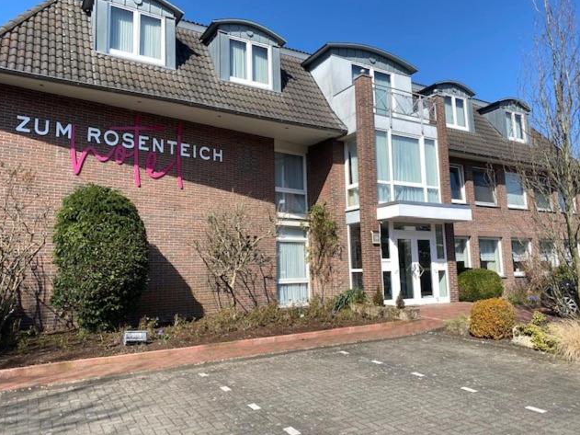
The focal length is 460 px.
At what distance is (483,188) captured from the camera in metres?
18.6

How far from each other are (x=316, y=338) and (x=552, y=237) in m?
5.62

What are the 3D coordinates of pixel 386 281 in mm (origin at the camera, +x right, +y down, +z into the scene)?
(2869, 1913, 13589)

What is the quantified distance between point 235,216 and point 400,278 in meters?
5.43

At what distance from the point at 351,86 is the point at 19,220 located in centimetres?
975

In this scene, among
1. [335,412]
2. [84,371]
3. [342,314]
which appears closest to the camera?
[335,412]

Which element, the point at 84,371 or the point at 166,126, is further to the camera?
the point at 166,126

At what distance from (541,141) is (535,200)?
53.2 inches

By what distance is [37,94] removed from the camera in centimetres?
1064

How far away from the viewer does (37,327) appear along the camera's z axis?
32.6ft

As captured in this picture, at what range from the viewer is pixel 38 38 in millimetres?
10658

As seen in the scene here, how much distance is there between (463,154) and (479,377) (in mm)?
11922

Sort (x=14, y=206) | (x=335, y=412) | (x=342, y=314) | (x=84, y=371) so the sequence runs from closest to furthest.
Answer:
(x=335, y=412) < (x=84, y=371) < (x=14, y=206) < (x=342, y=314)

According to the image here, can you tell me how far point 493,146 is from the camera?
60.5 feet

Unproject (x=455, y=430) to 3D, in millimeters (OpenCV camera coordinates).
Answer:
(1677, 2161, 4636)

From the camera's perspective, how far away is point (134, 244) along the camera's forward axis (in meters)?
9.34

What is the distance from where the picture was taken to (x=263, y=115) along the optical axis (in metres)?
12.5

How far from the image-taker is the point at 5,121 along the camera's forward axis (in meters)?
10.2

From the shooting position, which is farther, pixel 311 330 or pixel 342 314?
pixel 342 314

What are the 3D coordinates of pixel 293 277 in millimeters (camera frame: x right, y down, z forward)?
(116, 1898, 14510)

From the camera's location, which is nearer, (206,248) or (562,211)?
(562,211)

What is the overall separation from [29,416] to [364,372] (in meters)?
4.51

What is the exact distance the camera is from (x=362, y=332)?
1027cm
